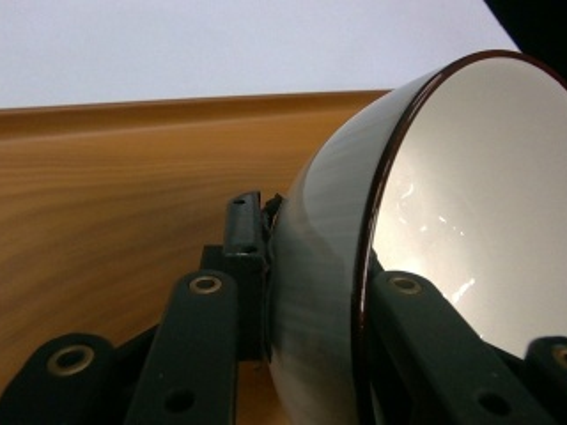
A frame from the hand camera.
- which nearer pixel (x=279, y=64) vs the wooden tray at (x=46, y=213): wooden tray at (x=46, y=213)
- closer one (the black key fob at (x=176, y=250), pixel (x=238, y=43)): Can't see any black key fob.
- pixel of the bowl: (x=481, y=222)
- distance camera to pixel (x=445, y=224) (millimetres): 180
